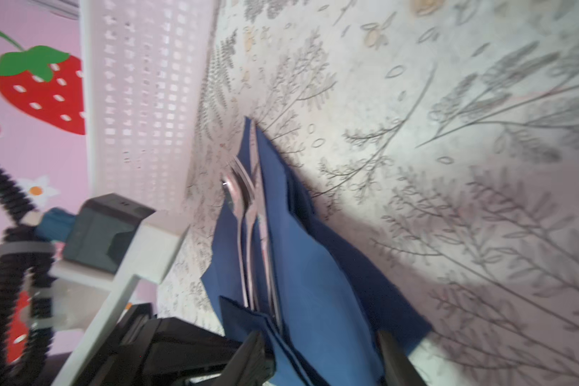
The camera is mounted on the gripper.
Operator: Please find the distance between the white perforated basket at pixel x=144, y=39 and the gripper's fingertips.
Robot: 29.1 centimeters
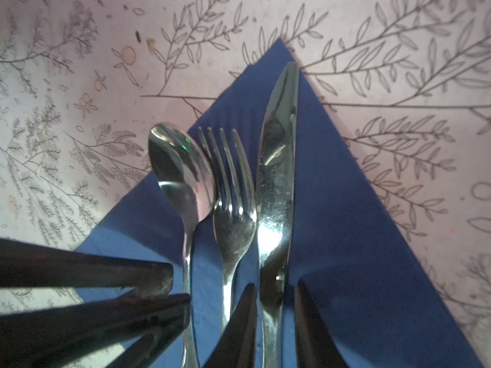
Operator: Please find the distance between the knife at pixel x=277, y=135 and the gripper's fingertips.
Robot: 6.7 centimeters
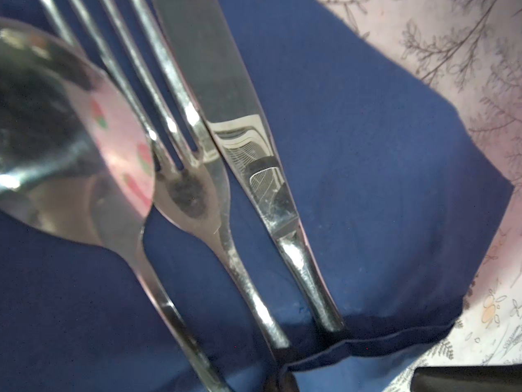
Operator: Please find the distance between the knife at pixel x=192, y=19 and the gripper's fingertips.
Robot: 10.6 centimeters
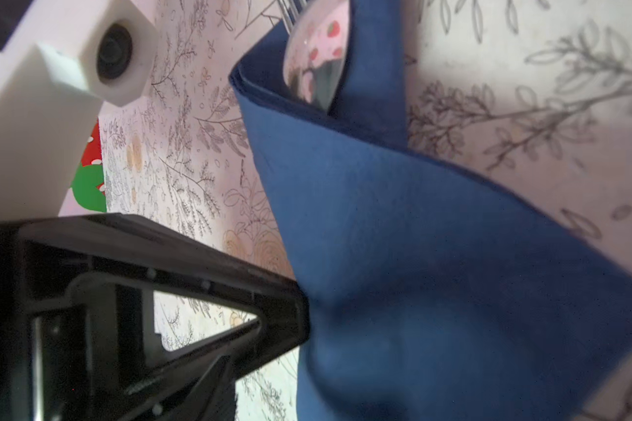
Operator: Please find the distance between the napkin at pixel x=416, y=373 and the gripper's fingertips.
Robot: 2.7 centimeters
